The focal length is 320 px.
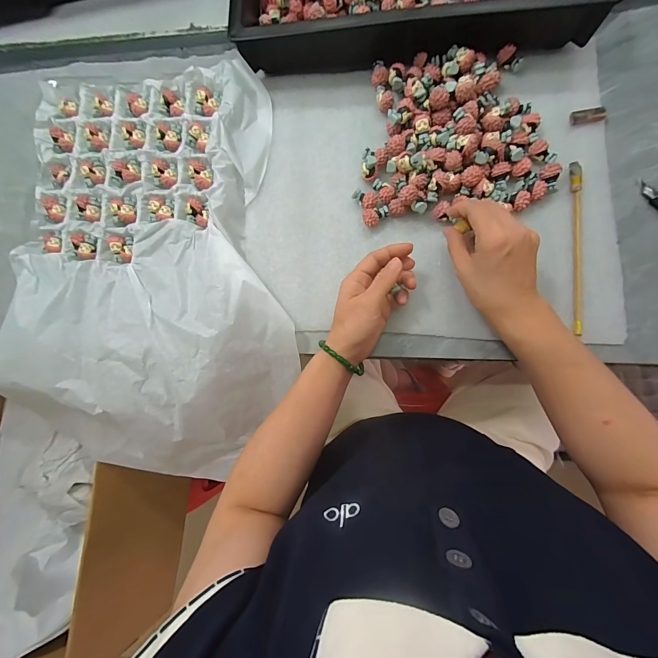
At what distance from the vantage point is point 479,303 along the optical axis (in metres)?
0.30

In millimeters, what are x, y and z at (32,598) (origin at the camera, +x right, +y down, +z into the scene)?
(-542, 492, 579)

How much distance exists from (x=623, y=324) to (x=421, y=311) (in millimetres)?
204

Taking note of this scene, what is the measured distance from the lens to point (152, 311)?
14.26 inches

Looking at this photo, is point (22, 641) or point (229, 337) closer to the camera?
point (229, 337)

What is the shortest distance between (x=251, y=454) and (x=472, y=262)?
11.42 inches

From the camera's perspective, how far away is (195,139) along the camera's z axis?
1.245 ft

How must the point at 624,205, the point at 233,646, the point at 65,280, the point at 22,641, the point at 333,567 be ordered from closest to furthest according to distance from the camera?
1. the point at 233,646
2. the point at 333,567
3. the point at 624,205
4. the point at 65,280
5. the point at 22,641

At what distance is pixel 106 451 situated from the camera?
0.43 meters

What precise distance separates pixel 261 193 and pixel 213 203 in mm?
61

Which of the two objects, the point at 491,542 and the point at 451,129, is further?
the point at 451,129

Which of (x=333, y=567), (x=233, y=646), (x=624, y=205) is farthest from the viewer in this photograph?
(x=624, y=205)

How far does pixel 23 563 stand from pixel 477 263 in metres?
0.90

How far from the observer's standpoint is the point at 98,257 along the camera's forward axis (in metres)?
0.38

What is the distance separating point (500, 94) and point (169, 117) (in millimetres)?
395

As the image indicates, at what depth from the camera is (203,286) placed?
34.6 cm

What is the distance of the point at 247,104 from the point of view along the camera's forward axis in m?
0.39

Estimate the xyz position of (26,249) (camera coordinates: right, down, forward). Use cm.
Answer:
(-37.1, -9.7, 38.8)

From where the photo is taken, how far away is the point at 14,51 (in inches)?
18.15

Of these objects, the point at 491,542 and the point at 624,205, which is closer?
the point at 491,542

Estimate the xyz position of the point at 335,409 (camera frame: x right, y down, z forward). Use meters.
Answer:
(0.007, 0.086, 0.339)

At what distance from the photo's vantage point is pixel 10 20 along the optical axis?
0.47 metres

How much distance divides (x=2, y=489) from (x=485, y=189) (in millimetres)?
1012
